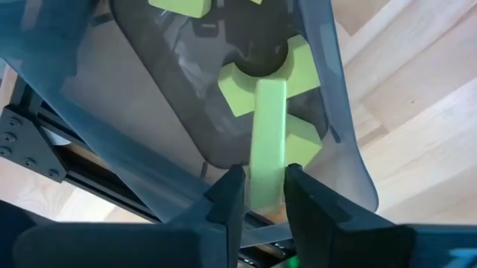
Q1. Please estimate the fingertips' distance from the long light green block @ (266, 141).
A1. 1.9cm.

